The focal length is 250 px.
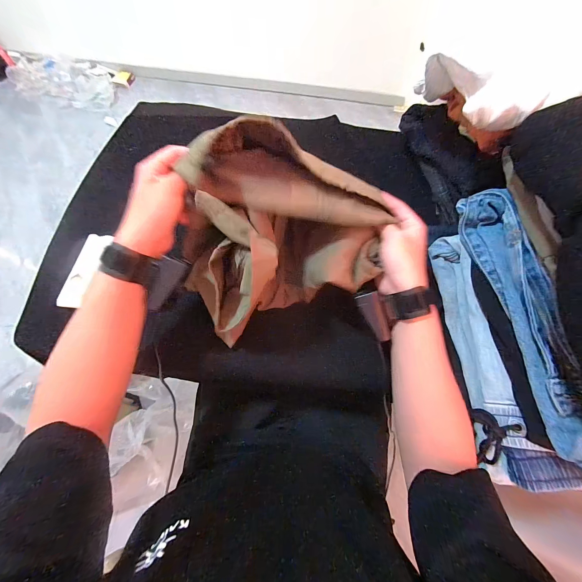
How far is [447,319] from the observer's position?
1.276 feet

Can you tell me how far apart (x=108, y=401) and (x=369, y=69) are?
2349 millimetres

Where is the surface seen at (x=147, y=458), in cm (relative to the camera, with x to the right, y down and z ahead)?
(-45.5, 53.2, 80.2)

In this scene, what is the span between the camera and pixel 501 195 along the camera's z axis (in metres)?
0.337

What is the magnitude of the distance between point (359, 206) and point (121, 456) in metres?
0.749

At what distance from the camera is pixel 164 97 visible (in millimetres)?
1829

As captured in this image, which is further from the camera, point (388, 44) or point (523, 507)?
point (388, 44)

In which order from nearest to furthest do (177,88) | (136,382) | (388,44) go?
(136,382) < (388,44) < (177,88)

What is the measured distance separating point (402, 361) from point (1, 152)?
6.692 ft

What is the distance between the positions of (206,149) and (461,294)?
392 millimetres

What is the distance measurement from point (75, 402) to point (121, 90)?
2.336 meters

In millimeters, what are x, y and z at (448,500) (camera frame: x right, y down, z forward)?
(170, 225, 273)

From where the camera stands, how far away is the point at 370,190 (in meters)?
0.338

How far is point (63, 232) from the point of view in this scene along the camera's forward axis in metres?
0.472

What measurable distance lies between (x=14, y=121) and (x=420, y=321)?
2.114 metres

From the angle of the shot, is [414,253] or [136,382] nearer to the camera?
[414,253]

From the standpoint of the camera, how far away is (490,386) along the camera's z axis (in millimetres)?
323

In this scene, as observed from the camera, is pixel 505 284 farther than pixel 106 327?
Yes

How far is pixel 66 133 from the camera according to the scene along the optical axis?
5.495ft

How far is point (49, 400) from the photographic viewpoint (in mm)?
270

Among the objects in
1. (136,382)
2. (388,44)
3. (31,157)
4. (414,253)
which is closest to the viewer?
(414,253)

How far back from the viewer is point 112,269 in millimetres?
281

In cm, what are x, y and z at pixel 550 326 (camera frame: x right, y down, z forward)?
(29.1, 4.0, 28.4)
